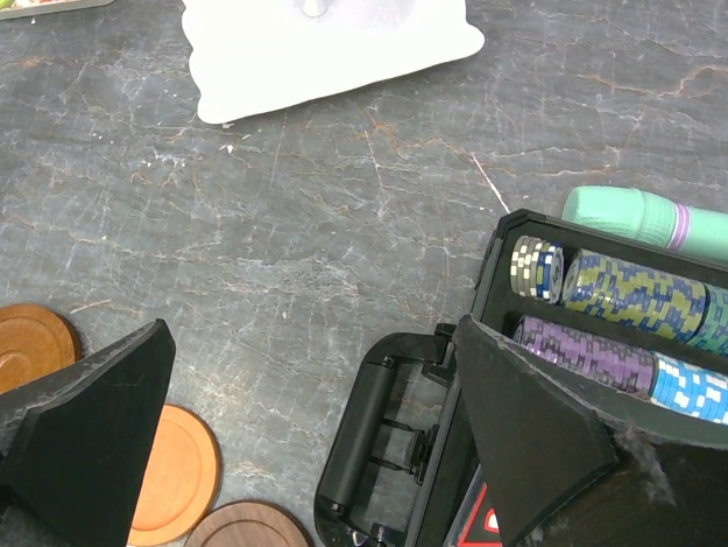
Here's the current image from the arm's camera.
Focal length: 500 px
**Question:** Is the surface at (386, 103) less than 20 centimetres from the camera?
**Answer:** Nope.

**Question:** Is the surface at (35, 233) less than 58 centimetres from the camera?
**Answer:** Yep.

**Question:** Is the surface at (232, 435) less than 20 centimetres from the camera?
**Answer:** Nope.

